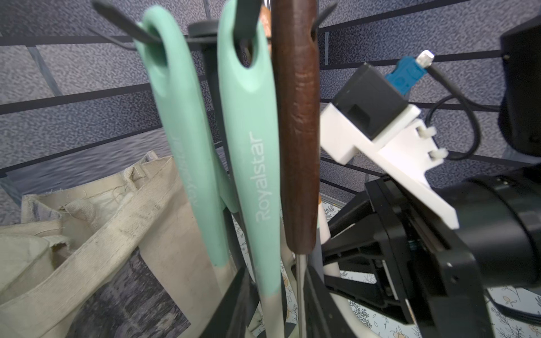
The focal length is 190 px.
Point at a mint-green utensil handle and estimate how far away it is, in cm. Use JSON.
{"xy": [168, 61], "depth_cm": 6.2}
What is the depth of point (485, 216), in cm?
9.9
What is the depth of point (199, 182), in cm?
7.9
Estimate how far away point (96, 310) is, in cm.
17.1
